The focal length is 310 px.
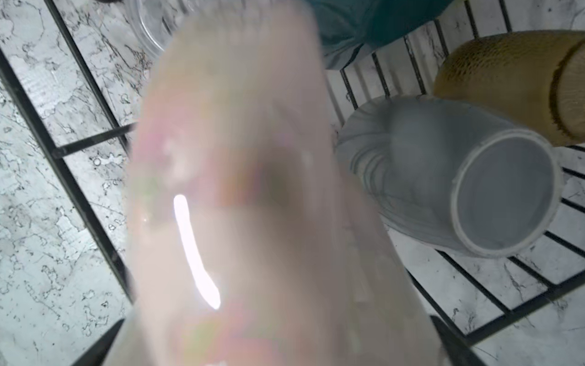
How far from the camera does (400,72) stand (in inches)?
9.67

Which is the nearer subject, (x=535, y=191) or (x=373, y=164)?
(x=535, y=191)

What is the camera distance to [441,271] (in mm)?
291

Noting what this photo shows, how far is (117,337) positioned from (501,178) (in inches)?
5.77

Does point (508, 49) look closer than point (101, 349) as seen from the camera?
No

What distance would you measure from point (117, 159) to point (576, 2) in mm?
388

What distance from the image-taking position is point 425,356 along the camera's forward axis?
0.070 meters

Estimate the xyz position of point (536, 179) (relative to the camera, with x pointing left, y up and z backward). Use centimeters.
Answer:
(-10.2, 0.2, -13.6)

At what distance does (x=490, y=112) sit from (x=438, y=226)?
5.6cm

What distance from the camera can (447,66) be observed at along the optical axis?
22.0cm

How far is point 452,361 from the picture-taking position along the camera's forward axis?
7.5 centimetres

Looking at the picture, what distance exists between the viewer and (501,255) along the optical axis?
0.462 feet

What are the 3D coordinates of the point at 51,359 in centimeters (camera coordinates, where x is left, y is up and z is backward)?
(19.6, -13.3, -24.5)

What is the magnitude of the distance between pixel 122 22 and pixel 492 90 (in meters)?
0.243

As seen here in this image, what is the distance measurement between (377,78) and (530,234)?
5.75 inches

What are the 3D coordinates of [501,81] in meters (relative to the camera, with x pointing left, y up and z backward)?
(-0.117, 0.054, -0.177)

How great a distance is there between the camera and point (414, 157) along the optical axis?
144mm

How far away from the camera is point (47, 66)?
0.664 ft

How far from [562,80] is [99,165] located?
286mm

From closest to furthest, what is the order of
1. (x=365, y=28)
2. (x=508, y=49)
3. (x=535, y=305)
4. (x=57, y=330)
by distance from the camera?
1. (x=365, y=28)
2. (x=535, y=305)
3. (x=508, y=49)
4. (x=57, y=330)

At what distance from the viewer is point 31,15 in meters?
0.194

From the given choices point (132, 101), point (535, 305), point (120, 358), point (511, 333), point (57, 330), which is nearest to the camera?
point (120, 358)
